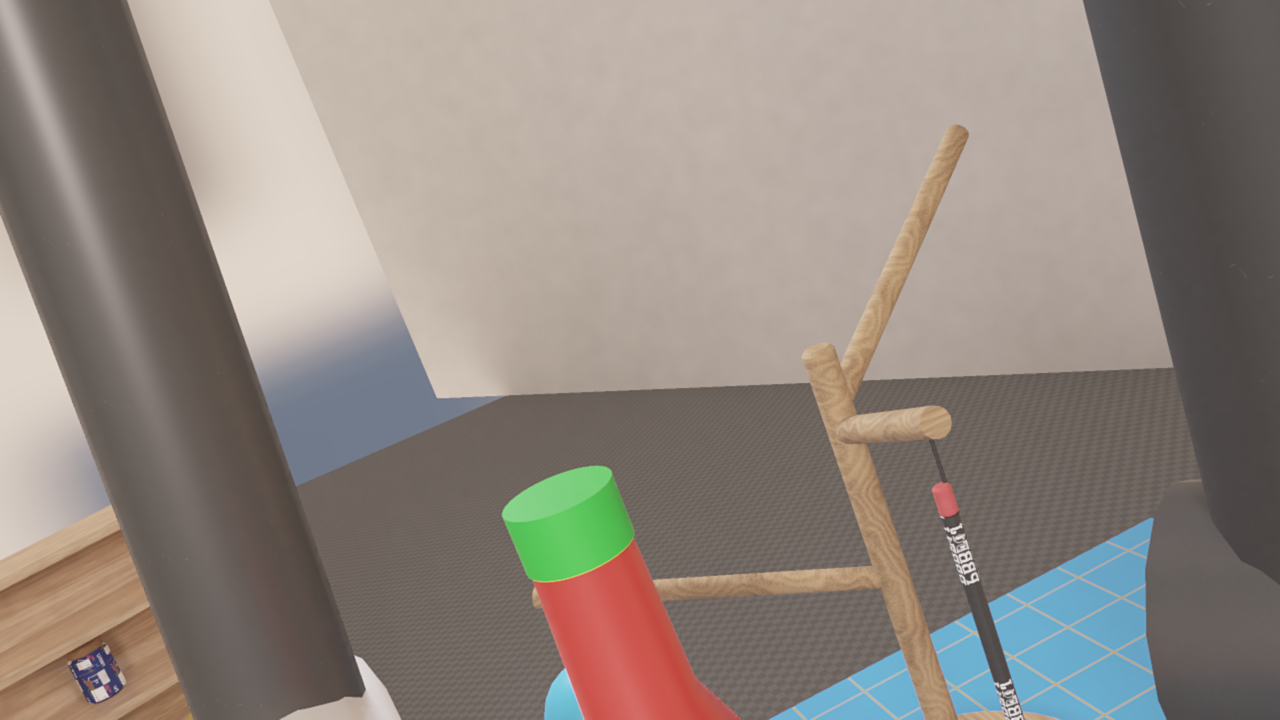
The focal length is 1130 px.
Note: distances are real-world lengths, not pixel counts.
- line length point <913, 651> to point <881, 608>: 1.70 m
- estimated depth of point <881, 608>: 2.16 m
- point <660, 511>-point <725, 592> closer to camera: Point <725, 592>
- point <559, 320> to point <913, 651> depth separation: 3.97 m
